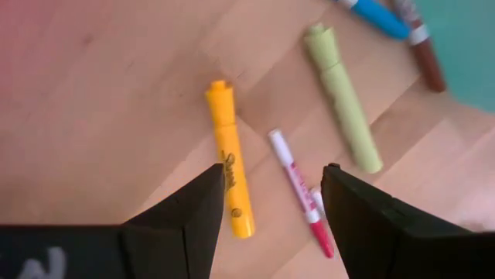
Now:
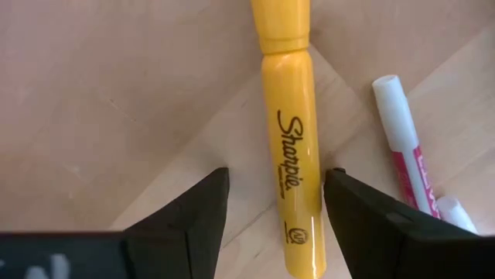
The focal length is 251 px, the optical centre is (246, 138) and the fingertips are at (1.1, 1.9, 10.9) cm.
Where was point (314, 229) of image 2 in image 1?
[246, 207]
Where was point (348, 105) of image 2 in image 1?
[258, 144]
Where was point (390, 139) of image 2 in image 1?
[280, 160]
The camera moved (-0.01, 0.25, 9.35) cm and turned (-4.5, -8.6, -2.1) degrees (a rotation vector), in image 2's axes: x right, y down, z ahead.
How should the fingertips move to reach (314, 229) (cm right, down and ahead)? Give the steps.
Match in image 1: (246, 207)
Lens distortion: small
With the camera's turn undone = (246, 207) rotated by (4.5, 8.6, 2.1) degrees = (281, 187)
Shift in y = 187 - 229 = -42 px
Pixels from centre = 187 - 138 = 49 px
Depth = (focal length * move down - pixels from centre * move ahead) / shift = (251 * 0.25 - 49 * 9.35) / (-42) = (62.75 - 458.15) / (-42) = -395.4 / (-42) = 9.4 cm
Right of the camera = (x - centre x) * depth / focal length = (314 - 246) * 9.4 / 251 = 2.5 cm
Down from the camera = (y - centre y) * depth / focal length = (229 - 138) * 9.4 / 251 = 3.4 cm
From the fingertips = (right, down, depth) - fingertips = (2.5, 3.4, 9.4) - (1.1, 1.9, 10.9) = (1.4, 1.5, -1.5) cm
Between the fingers? yes
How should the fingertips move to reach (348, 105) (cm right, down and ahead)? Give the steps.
Match in image 1: (258, 144)
Lens distortion: small
With the camera's turn undone = (258, 144) rotated by (4.5, 8.6, 2.1) degrees = (297, 125)
Shift in x = 297 - 348 = -51 px
Pixels from centre = 297 - 246 = 51 px
Depth = (focal length * move right - pixels from centre * move ahead) / shift = (251 * (-0.01) - 51 * 9.35) / (-51) = (-2.51 - 476.85) / (-51) = -479.36 / (-51) = 9.4 cm
Right of the camera = (x - centre x) * depth / focal length = (348 - 246) * 9.4 / 251 = 3.8 cm
Down from the camera = (y - centre y) * depth / focal length = (105 - 138) * 9.4 / 251 = -1.2 cm
From the fingertips = (right, down, depth) - fingertips = (3.8, -1.2, 9.4) - (1.1, 1.9, 10.9) = (2.7, -3.1, -1.5) cm
Between the fingers? no
